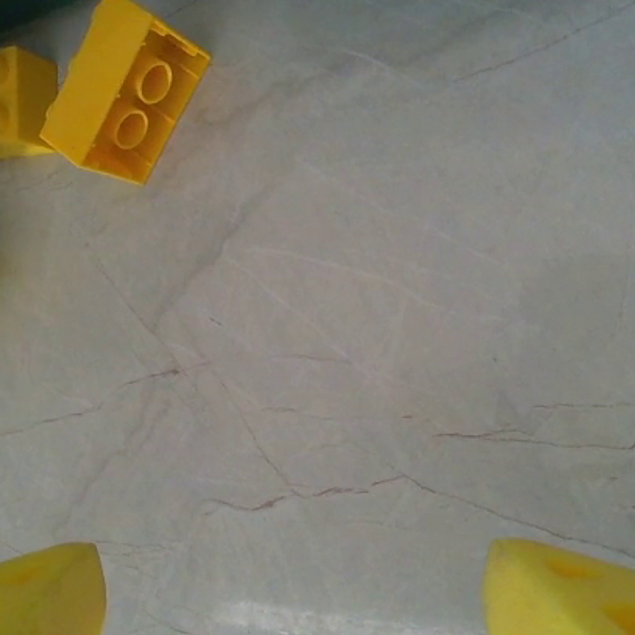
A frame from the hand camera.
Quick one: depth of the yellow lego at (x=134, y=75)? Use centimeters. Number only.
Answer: 17.9
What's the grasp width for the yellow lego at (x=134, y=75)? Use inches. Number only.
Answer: 1.4
